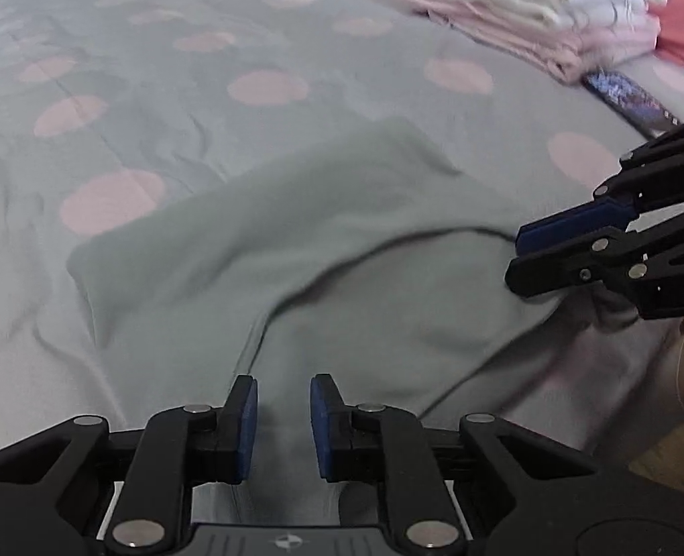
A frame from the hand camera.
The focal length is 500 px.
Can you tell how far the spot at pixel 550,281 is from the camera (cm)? 19.7 centimetres.
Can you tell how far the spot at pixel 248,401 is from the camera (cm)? 12.0 centimetres.
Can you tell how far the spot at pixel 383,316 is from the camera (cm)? 20.3 centimetres.
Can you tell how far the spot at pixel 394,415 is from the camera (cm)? 10.3 centimetres.
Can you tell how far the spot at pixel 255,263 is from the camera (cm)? 21.5 centimetres.
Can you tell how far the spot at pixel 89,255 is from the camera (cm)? 22.8 centimetres.
